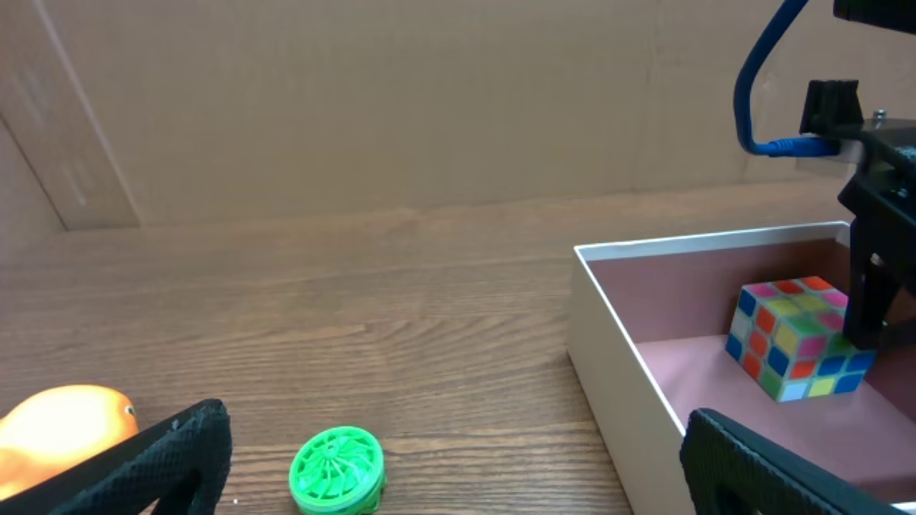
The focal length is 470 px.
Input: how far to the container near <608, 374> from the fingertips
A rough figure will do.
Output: Around 0.19 m, I'd say.
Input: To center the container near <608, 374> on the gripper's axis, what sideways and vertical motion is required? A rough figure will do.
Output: Shift 0.08 m to the right and 0.10 m down.
